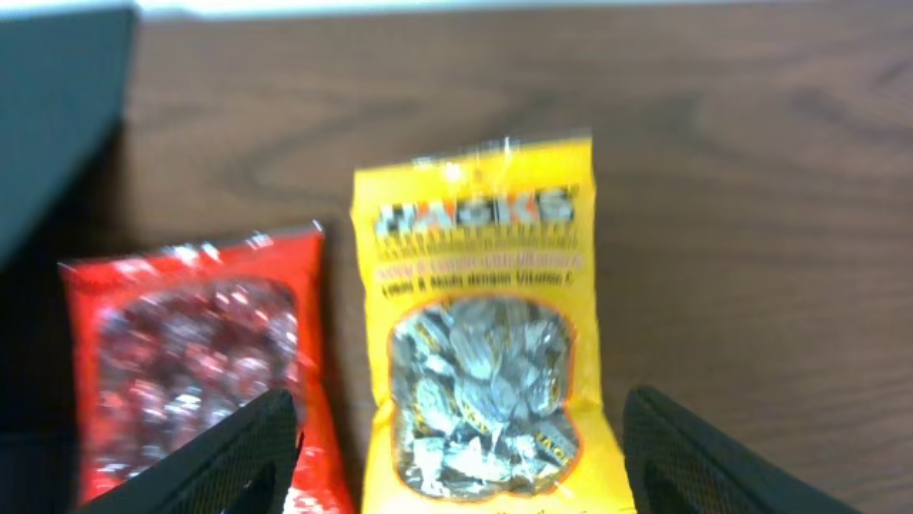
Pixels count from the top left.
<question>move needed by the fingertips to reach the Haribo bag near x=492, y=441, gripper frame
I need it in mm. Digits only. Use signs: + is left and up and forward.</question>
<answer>[-15, -64, +56]</answer>
